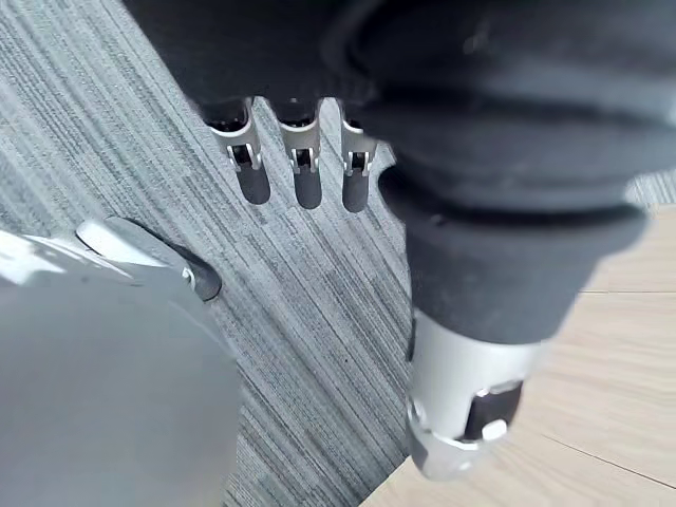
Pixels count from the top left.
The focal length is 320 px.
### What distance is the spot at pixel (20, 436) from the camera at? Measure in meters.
0.10m

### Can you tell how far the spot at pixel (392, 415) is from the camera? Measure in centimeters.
70cm

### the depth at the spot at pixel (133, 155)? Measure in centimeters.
53cm

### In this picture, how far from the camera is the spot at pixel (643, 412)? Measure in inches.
19in

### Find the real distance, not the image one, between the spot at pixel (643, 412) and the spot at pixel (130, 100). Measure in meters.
0.95m

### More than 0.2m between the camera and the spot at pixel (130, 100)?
yes

